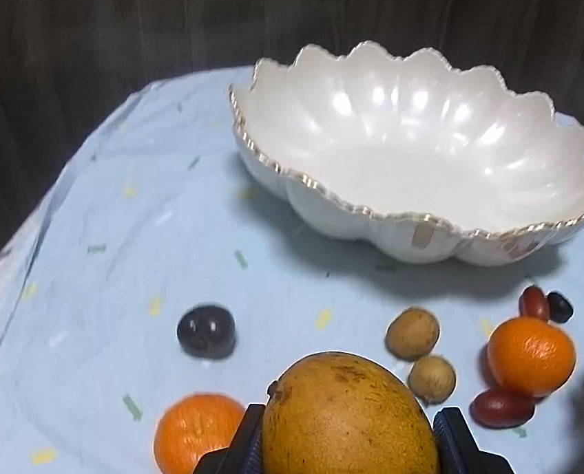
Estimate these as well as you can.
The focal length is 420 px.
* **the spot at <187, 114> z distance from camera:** 41.1 cm
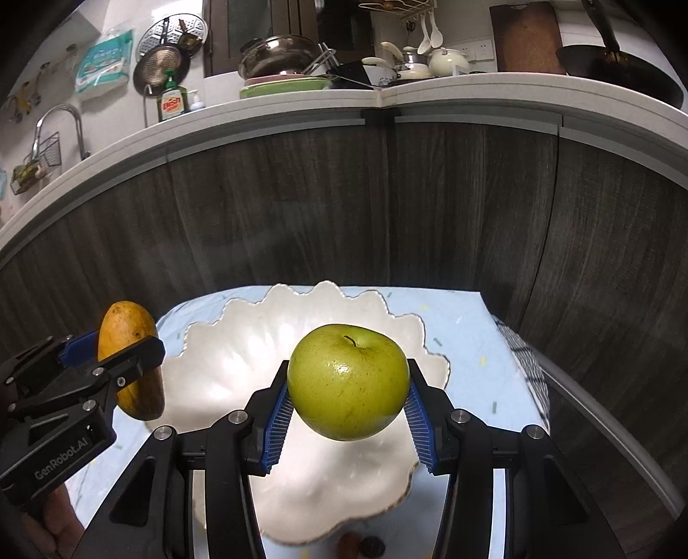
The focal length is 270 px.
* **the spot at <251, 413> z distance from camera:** 7.9 cm
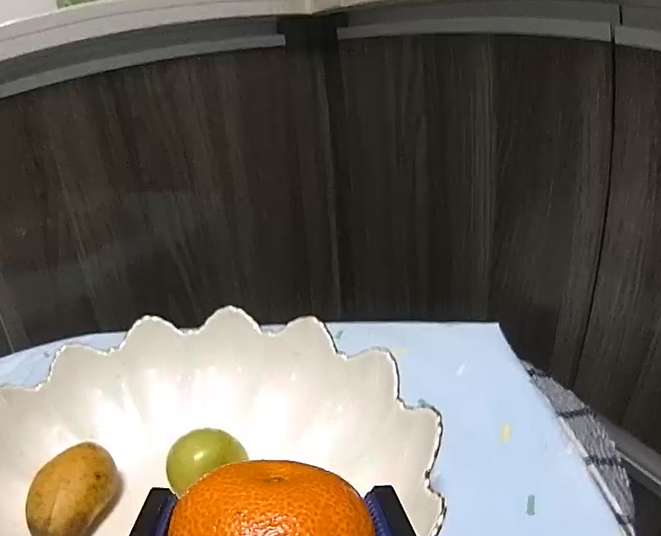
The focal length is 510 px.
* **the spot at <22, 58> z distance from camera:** 41.6 cm
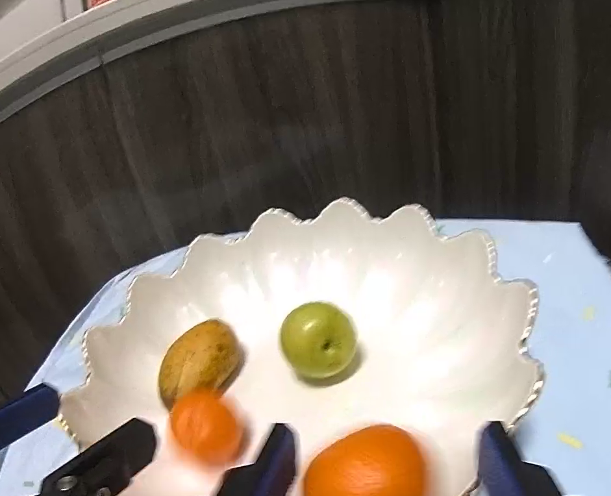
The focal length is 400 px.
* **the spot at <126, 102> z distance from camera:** 45.2 cm
